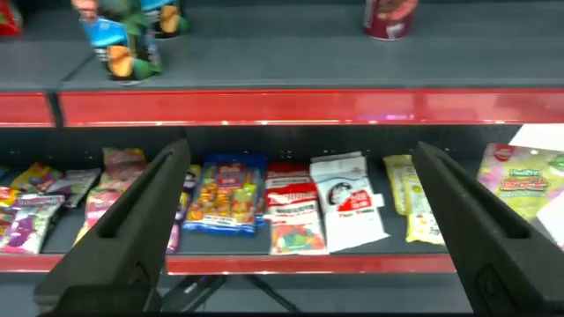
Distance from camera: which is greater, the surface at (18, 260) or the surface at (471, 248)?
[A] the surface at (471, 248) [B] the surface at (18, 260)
B

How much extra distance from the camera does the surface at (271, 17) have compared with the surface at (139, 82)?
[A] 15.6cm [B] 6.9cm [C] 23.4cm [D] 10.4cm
A

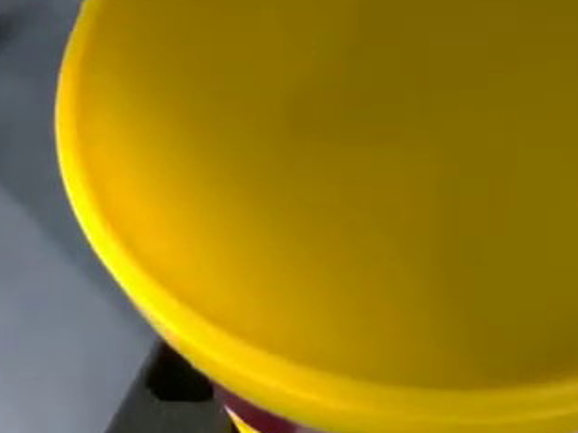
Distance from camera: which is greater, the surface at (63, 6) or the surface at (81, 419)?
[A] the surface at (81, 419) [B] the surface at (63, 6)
B

